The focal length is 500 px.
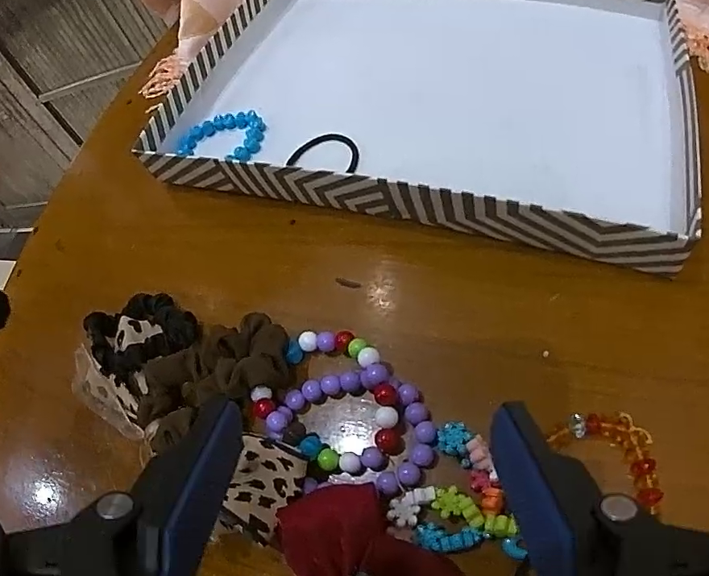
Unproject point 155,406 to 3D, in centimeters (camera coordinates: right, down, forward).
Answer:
(-9.2, 5.5, 21.1)

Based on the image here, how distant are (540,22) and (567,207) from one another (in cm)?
16.8

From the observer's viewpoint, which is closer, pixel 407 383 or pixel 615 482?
pixel 615 482

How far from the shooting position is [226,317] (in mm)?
257

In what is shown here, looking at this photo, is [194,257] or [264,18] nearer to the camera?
[194,257]

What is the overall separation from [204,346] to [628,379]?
0.626 ft

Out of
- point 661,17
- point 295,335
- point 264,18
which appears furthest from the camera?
point 264,18

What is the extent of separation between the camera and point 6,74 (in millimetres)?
975

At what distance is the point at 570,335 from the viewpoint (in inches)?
8.01

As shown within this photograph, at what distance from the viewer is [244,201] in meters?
0.295

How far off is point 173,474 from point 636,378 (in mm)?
185

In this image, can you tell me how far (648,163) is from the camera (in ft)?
0.750

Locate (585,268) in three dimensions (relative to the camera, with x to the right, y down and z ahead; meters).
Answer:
(0.109, -0.009, 0.216)

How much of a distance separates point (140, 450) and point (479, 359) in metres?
0.177

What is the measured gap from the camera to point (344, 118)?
0.302 m

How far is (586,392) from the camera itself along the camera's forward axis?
18.9 cm

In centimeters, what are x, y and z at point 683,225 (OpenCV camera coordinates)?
(15.3, -2.9, 19.1)

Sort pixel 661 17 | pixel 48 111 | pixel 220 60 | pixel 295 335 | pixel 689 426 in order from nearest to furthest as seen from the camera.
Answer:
pixel 689 426
pixel 295 335
pixel 661 17
pixel 220 60
pixel 48 111

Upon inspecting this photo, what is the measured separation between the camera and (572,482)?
80mm

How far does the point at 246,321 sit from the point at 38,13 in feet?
3.494

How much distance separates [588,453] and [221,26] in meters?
0.375

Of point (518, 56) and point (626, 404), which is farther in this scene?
point (518, 56)

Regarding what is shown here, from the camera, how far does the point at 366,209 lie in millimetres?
255
